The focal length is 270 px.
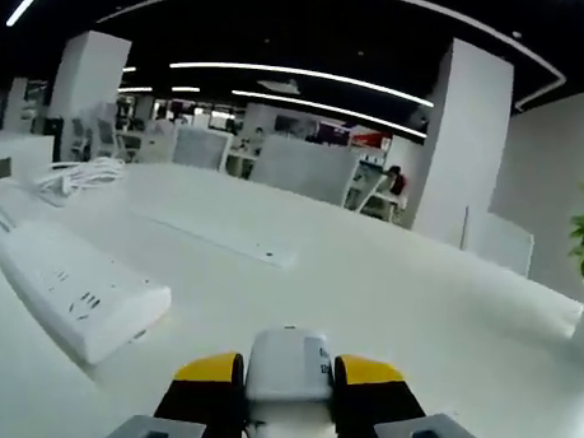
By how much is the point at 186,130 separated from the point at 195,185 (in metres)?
1.244

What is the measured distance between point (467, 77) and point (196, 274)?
294.3 cm

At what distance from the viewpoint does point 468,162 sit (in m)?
2.150

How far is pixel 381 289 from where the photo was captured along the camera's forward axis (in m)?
0.353

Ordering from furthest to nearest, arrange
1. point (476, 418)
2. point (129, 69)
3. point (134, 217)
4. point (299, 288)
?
1. point (129, 69)
2. point (134, 217)
3. point (299, 288)
4. point (476, 418)

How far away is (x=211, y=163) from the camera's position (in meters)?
1.822

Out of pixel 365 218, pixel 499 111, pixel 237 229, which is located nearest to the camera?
pixel 237 229

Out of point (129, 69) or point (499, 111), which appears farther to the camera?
point (129, 69)

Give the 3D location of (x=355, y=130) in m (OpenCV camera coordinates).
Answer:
(1.034, -1.457, 4.159)

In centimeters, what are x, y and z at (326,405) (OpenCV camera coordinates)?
(1.2, 6.4, 7.7)

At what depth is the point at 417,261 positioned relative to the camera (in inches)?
21.56

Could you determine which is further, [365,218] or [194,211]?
[365,218]

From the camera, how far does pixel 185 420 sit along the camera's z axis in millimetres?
56

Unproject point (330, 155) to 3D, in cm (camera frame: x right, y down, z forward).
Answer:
(16.0, -26.7, 110.8)

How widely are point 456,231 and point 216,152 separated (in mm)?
2246

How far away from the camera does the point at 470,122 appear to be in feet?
6.826

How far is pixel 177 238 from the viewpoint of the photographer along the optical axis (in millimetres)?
343

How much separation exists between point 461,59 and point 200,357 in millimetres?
3080

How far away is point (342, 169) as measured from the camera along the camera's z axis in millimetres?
1074

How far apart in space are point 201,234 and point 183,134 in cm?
162.5

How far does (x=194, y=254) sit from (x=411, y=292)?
0.316 m

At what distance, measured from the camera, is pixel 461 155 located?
2171 millimetres

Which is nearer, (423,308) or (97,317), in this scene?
(97,317)
